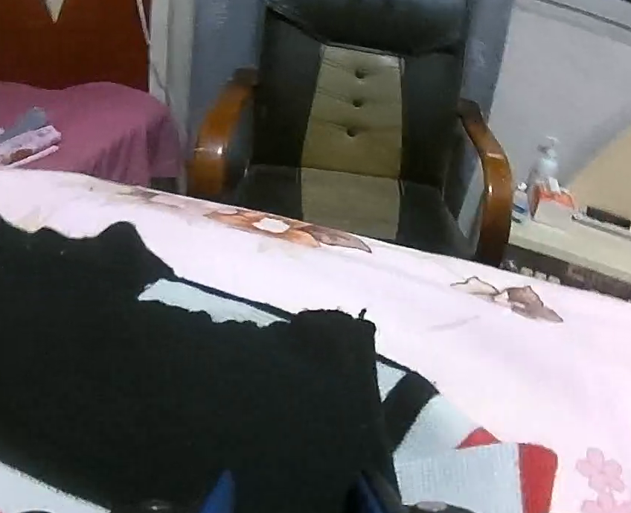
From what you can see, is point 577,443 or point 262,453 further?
point 577,443

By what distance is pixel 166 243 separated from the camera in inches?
10.40

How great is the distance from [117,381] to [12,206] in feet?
0.580

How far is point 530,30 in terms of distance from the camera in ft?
4.126

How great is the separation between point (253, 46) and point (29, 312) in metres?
1.265

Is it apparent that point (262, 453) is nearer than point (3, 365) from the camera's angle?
Yes

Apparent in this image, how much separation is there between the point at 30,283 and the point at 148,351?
0.074m

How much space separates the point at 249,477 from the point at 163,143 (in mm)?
1455

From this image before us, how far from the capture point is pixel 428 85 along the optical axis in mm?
1147

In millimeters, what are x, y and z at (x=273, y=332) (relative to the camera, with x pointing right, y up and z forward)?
(-16, -29, 212)

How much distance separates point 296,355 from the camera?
0.197 meters

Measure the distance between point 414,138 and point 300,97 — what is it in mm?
259

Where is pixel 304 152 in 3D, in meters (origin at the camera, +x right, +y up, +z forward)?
(-0.023, 0.226, 1.186)

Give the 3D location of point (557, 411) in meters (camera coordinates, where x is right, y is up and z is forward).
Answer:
(0.102, -0.061, 0.210)

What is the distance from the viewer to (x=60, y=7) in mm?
1426

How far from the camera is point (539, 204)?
127.2 centimetres

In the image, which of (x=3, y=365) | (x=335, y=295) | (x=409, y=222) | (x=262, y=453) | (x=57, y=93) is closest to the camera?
(x=262, y=453)

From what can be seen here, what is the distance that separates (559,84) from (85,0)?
1314 mm

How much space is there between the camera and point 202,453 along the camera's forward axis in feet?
0.467

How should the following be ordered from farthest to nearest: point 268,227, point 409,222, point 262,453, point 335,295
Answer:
point 409,222
point 268,227
point 335,295
point 262,453

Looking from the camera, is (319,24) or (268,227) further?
(319,24)

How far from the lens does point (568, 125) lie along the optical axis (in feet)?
4.363

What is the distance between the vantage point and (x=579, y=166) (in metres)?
1.365
